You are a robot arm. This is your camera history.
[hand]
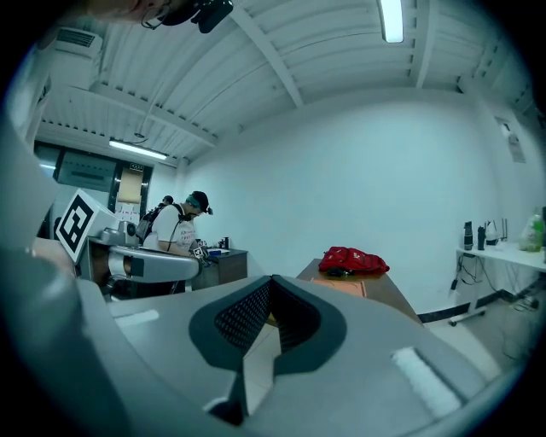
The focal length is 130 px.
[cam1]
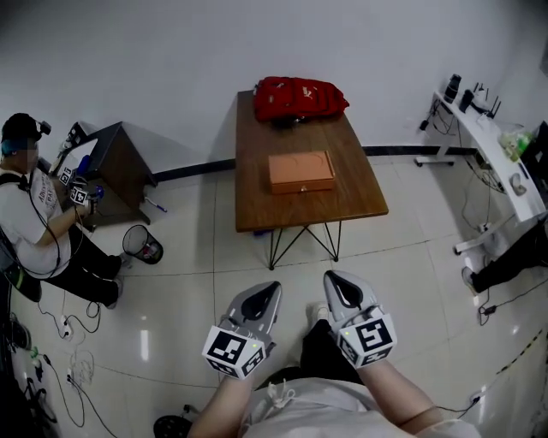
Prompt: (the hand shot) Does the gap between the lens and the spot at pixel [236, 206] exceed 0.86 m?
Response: Yes

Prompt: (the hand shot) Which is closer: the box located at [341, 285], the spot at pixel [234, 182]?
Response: The box located at [341, 285]

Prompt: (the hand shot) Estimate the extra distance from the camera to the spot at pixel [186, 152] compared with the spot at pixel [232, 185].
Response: Around 0.80 m

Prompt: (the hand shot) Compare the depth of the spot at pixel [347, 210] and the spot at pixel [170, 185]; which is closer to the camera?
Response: The spot at pixel [347, 210]

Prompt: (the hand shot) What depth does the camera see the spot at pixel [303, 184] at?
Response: Around 1.41 m

